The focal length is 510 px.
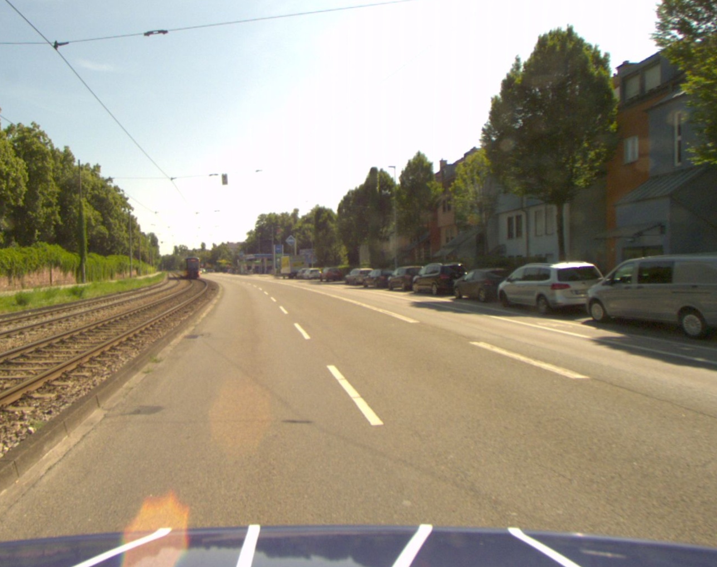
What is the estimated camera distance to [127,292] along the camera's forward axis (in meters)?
31.7

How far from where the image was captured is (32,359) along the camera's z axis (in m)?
8.79

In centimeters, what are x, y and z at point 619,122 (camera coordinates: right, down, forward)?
(1087, -705, 2483)

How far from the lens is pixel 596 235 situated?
30554mm

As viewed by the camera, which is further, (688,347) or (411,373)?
(688,347)

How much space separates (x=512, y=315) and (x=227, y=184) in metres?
13.1

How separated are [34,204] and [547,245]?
4180cm

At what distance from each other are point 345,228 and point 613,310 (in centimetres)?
4688

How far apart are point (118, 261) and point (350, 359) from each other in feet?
202

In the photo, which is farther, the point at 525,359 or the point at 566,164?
the point at 566,164

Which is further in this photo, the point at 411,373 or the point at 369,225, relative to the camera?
the point at 369,225

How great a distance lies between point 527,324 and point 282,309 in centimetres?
831

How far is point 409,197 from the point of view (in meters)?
44.4

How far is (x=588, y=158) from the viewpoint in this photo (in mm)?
24704

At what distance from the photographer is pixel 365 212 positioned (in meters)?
55.2

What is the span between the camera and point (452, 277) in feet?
91.9

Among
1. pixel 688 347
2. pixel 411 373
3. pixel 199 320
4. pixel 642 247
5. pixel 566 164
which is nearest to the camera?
pixel 411 373

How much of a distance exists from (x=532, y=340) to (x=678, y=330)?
17.3 feet

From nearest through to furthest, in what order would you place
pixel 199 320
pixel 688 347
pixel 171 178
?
pixel 688 347, pixel 199 320, pixel 171 178

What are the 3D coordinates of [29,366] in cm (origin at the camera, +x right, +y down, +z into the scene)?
(-601, 152, 822)

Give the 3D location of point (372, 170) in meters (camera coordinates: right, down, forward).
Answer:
(0.79, -11.56, 53.22)

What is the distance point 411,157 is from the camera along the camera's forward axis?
45.1 metres

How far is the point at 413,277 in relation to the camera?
3380 cm
